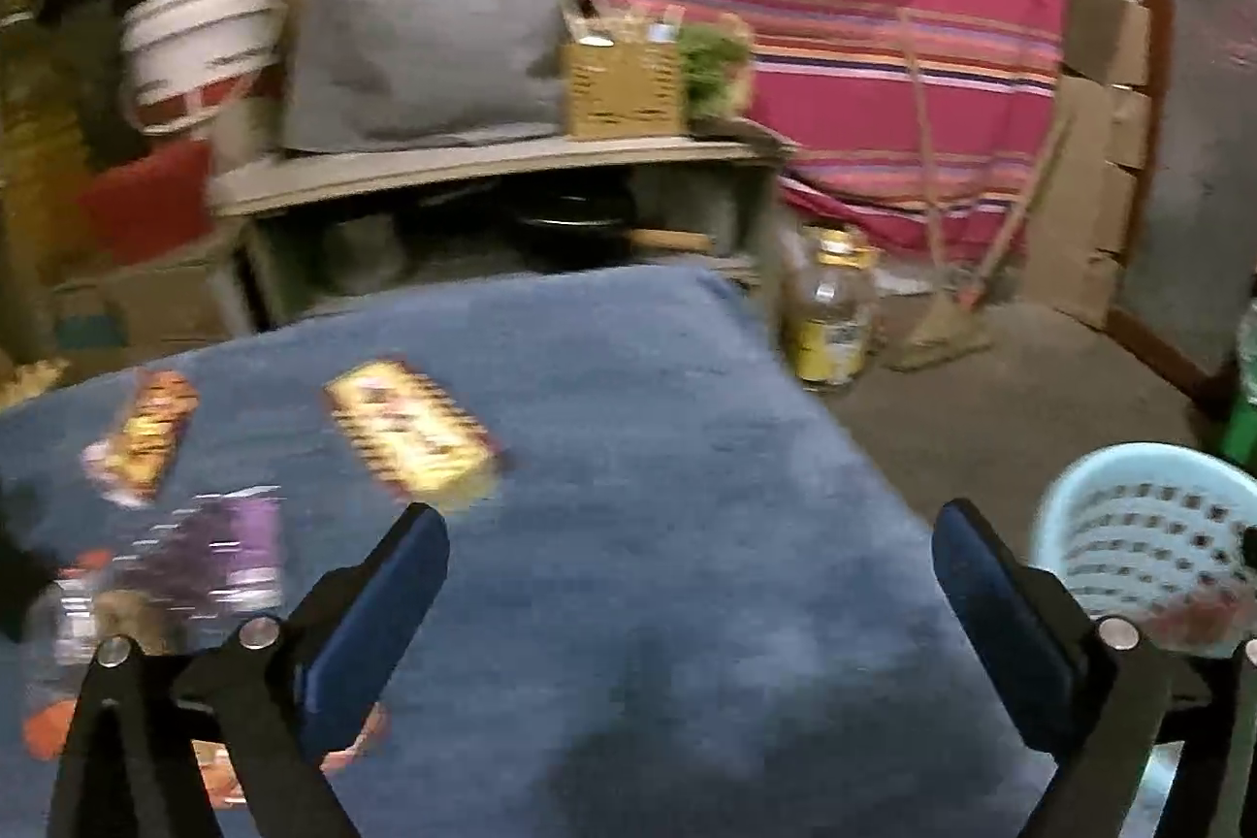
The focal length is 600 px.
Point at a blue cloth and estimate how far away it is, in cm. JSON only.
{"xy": [699, 728], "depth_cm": 18.2}
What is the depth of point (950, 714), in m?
0.176
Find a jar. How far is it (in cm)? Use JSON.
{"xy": [834, 287], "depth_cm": 113.3}
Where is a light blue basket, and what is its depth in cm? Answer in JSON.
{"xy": [1142, 528], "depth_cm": 31.2}
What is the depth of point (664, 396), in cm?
34.7
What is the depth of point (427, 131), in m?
0.752
